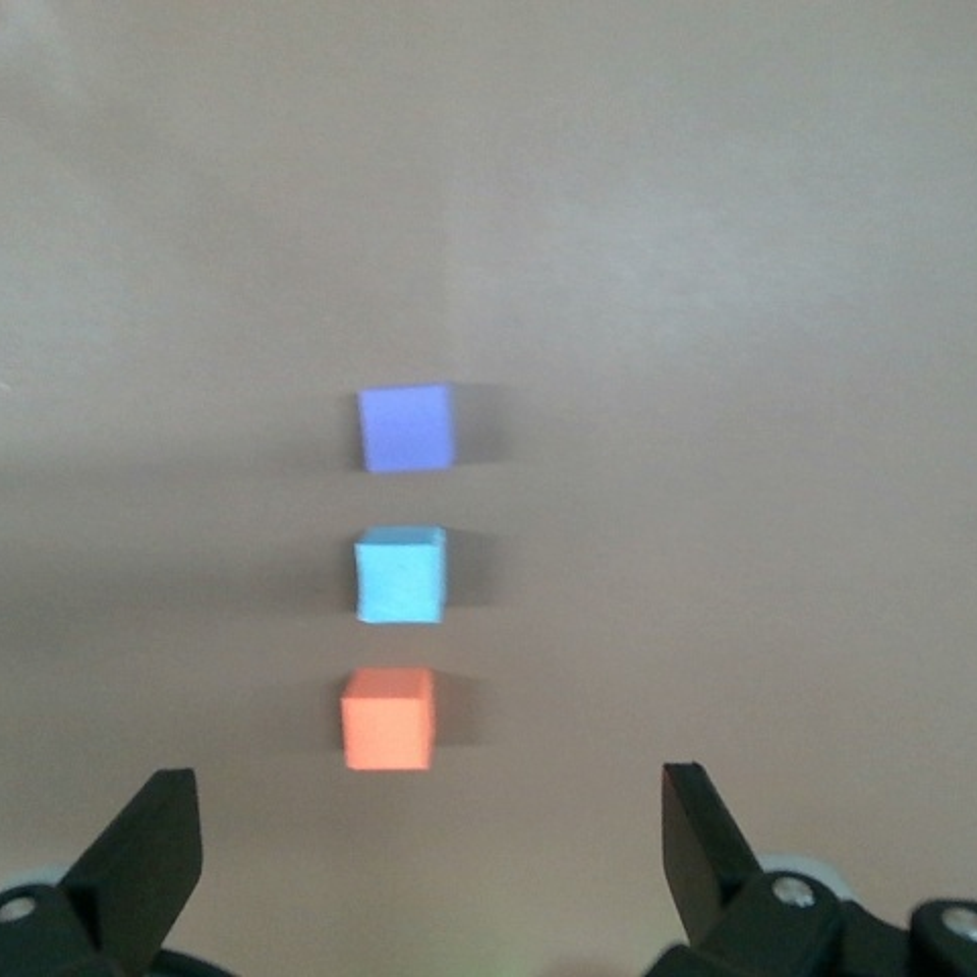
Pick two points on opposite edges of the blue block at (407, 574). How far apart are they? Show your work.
Actual span ≈ 6.5 cm
Edges: (360, 576), (445, 573)
Apparent span = √((445 − 360)² + (576 − 573)²) = 85 px
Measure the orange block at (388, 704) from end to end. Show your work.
Actual span ≈ 8.0 cm
Edges: (388, 668), (388, 768)
Apparent span = 768 − 668 = 100 px
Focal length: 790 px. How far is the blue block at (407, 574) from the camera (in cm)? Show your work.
Distance = focal length × actual span / apparent span = 790 × 6.5 / 85 = 60.4 cm
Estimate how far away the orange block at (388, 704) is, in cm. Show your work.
Distance = focal length × actual span / apparent span = 790 × 8.0 / 100 = 63.2 cm
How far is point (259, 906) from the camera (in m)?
0.73
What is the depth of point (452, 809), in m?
0.69
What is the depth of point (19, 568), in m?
0.67
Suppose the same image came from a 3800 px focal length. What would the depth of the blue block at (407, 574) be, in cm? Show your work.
Distance = focal length × actual span / apparent span = 3800 × 6.5 / 85 = 290.6 cm
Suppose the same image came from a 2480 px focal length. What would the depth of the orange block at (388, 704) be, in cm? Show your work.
Distance = focal length × actual span / apparent span = 2480 × 8.0 / 100 = 198.4 cm
